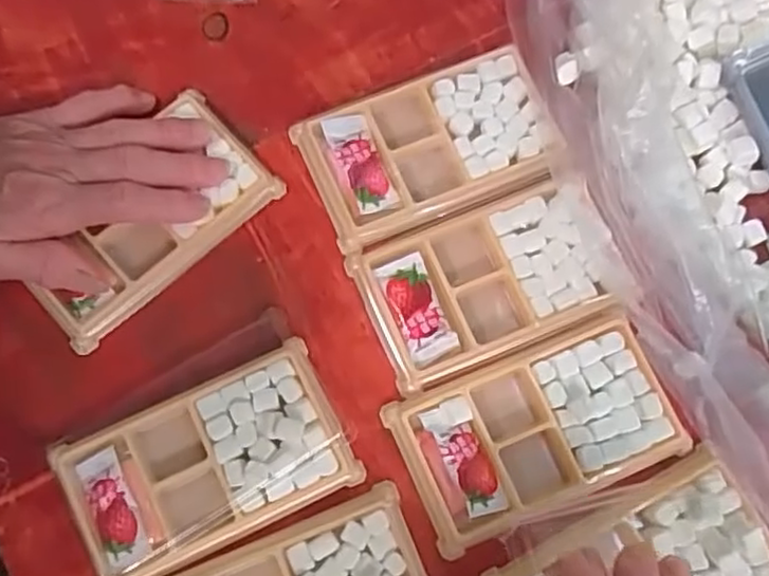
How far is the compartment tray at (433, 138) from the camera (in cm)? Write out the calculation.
Endpoints: (317, 191), (534, 103)
True size ≈ 12.9 cm
Size in pixels = √((534 - 317)² + (191 - 103)²) = 234 px
Focal length ≈ 720 px
Distance = focal length · true size / size in pixels = 720 · 12.9 / 234 = 39.7 cm
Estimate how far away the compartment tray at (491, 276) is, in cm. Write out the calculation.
Endpoints: (373, 328), (583, 242)
True size ≈ 11.9 cm
Size in pixels = √((583 - 373)² + (328 - 242)²) = 227 px
Distance = focal length · true size / size in pixels = 720 · 11.9 / 227 = 37.7 cm
